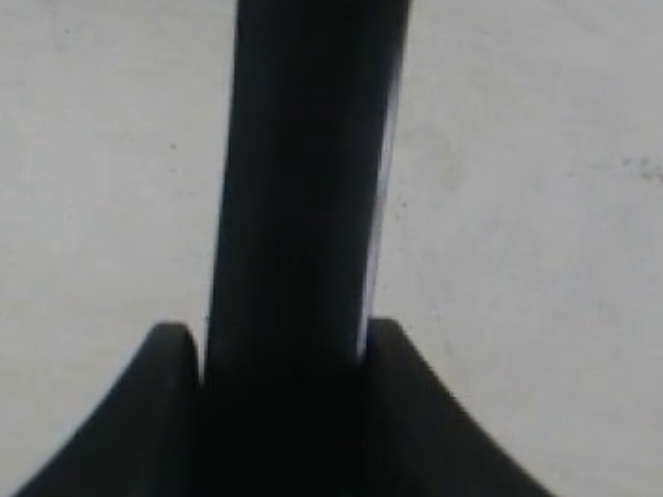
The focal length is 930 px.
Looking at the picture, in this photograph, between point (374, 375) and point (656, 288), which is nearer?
point (374, 375)

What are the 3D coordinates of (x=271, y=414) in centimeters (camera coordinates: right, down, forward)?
(-0.7, 1.8, 10.5)

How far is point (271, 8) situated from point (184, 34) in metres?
0.09

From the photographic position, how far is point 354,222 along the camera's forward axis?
9.9cm

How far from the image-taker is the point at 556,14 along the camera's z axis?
0.17m

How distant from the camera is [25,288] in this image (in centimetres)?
19.7

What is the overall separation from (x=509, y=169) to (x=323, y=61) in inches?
3.72

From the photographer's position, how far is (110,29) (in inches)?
7.08

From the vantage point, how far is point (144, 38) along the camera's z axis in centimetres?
18.0

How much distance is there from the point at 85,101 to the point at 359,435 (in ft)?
0.35

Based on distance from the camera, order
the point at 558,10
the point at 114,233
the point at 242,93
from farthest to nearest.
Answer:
the point at 114,233, the point at 558,10, the point at 242,93

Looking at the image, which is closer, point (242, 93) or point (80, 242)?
point (242, 93)

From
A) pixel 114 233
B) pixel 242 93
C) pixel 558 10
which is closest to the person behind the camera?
pixel 242 93

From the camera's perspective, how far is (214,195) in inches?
7.38

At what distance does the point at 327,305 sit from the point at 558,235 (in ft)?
0.31

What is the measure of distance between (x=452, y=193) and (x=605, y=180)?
2.8cm

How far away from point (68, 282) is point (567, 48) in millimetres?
111

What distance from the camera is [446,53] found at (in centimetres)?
17.6

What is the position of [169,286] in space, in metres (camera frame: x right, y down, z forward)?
(-0.034, 0.008, 0.194)

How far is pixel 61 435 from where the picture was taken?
0.675 feet

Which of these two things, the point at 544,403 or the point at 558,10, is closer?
the point at 558,10

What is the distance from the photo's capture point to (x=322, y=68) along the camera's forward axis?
3.67 inches

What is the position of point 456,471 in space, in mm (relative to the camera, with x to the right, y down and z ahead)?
(11, 19, 87)
